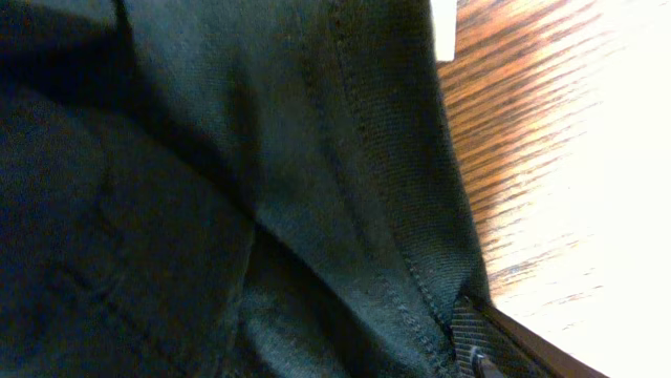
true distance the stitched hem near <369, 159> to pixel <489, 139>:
2.7 centimetres
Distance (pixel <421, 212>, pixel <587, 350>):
7.1 centimetres
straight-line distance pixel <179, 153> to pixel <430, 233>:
6.6 centimetres
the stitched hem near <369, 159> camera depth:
8.1 centimetres
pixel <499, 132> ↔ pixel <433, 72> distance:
2.0 centimetres
